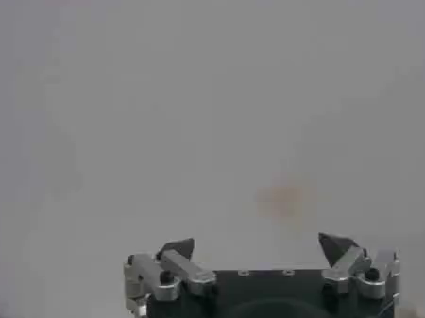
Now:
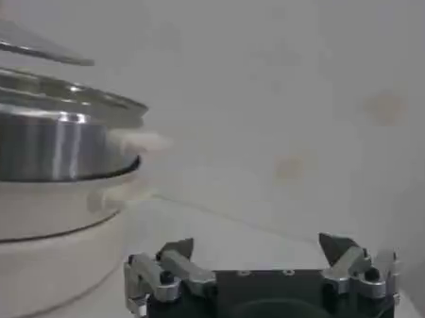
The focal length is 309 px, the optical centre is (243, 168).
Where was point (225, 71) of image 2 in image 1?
[113, 175]
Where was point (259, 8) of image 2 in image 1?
[144, 111]
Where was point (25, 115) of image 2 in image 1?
out of view
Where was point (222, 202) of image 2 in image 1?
out of view
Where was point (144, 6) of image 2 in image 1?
[19, 112]
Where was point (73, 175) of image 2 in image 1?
out of view
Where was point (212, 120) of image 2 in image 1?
[102, 229]
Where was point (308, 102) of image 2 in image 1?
[205, 202]
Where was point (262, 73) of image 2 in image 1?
[153, 175]
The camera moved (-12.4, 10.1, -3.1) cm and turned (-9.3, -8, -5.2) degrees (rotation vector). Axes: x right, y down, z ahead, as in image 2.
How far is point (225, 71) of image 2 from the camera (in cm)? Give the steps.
Same point in image 1: (113, 175)
Lens distortion: small
Corrected for the turn = (113, 175) rotated by (9.3, 8, 5.2) degrees = (162, 116)
Shift in x = 162 − 225 = -63 px
Pixels from centre = 162 − 243 = -81 px
Depth = (focal length × move right − pixels from centre × move ahead) ÷ shift = (309 × (-12.4) − (-81) × (-3.1)) ÷ (-63) = (-3831.6 − 251.1) ÷ (-63) = -4082.7 ÷ (-63) = 64.8 cm
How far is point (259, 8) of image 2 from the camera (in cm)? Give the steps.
Same point in image 1: (144, 111)
Lens distortion: small
Corrected for the turn = (144, 111) rotated by (9.3, 8, 5.2) degrees = (194, 53)
Shift in x = 194 − 259 = -65 px
Pixels from centre = 194 − 243 = -49 px
Depth = (focal length × move right − pixels from centre × move ahead) ÷ shift = (309 × (-12.4) − (-49) × (-3.1)) ÷ (-65) = (-3831.6 − 151.9) ÷ (-65) = -3983.5 ÷ (-65) = 61.3 cm
